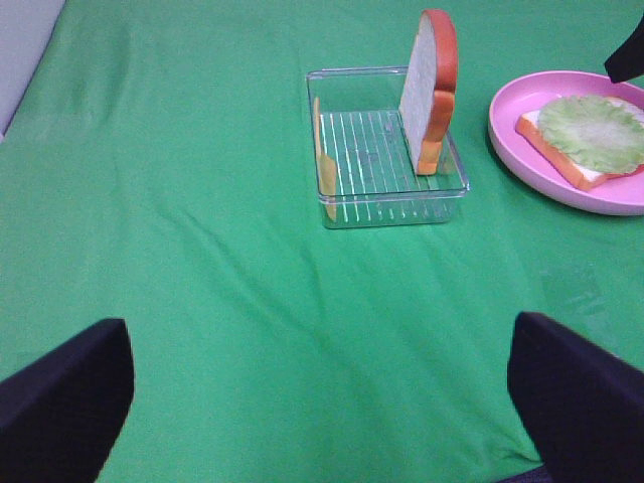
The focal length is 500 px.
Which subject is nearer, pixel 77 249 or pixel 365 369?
pixel 365 369

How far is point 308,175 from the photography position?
50.5 cm

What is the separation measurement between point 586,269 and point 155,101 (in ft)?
1.57

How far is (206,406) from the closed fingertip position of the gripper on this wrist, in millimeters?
268

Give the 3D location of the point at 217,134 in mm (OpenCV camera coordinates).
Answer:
(-112, -93, 543)

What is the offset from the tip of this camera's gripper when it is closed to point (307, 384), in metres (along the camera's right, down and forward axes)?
(-0.009, 0.090, 0.245)

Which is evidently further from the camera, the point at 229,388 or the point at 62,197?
the point at 62,197

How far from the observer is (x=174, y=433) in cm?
34.4

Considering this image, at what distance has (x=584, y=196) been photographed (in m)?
0.45

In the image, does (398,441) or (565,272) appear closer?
(398,441)

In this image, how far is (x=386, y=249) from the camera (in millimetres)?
447

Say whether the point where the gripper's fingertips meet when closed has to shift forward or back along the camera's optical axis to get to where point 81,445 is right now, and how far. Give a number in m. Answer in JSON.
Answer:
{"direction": "back", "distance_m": 0.024}

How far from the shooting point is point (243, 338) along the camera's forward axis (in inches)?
15.30

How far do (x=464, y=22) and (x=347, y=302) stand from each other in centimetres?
48.6

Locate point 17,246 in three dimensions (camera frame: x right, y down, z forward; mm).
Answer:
(-267, 23, 442)

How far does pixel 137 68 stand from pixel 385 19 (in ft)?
1.13

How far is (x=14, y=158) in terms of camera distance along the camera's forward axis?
0.51 metres

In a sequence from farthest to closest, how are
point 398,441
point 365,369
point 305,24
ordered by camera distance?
point 305,24 → point 365,369 → point 398,441

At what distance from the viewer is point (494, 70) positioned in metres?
0.63

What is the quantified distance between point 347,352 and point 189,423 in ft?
0.41

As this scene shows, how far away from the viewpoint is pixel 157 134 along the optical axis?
541 mm

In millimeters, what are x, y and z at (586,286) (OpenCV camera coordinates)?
(226, 57, 425)

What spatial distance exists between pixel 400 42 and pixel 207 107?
0.906ft

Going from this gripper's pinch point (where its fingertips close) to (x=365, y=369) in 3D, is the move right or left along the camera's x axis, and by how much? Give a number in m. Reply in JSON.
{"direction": "right", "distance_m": 0.034}

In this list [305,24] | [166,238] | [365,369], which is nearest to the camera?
[365,369]

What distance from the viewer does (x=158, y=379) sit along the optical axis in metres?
0.37

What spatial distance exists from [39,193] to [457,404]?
1.374 ft
